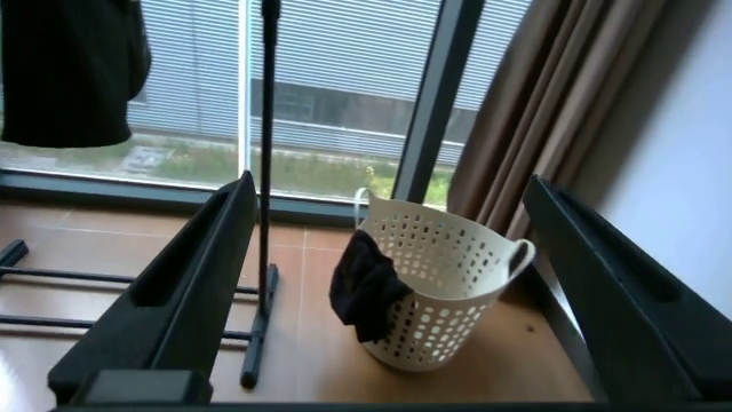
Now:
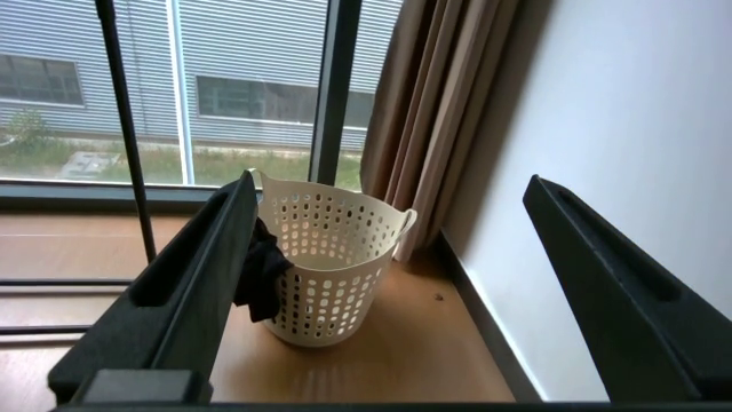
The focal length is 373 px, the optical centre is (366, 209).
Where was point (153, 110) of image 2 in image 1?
[212, 110]
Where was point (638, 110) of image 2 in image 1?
out of view
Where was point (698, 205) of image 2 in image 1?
out of view
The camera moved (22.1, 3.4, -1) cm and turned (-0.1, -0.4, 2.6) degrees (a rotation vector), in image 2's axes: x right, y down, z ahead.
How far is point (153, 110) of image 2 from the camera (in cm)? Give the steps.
In image 1: (212, 110)
Lens distortion: small
Corrected for the turn = (212, 110) rotated by (0.1, 0.4, -2.6) degrees = (211, 117)
Disparity in x = 211 - 153 = 58 px
Pixels from centre = 211 - 366 = -155 px
Depth = (focal length * move right - pixels from centre * move ahead) / disparity = (373 * 22.1 - (-155) * (-1)) / 58 = (8243.3 - 155) / 58 = 8088.3 / 58 = 139.5 cm
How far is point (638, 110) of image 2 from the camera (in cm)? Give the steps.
In image 1: out of view, so can't triangulate
Depth ≈ 73.2 cm
